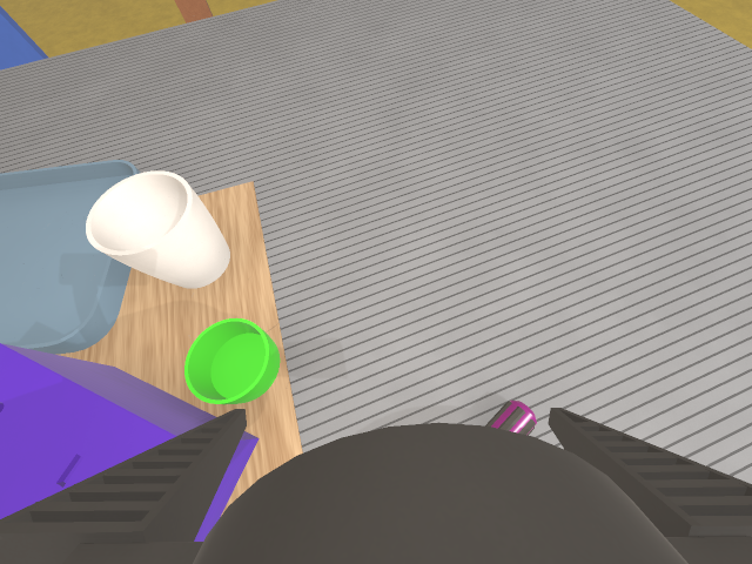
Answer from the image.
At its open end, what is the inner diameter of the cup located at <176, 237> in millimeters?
66
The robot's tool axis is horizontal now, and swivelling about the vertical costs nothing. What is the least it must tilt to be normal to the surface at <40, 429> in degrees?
90
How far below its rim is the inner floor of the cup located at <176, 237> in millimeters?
68
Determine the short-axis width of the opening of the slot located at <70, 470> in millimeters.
4
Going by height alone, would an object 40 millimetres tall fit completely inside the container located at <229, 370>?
No
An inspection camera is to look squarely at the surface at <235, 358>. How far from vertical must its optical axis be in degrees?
0
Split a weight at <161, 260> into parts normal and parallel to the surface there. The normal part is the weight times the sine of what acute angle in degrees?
4
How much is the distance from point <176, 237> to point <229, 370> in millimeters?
103
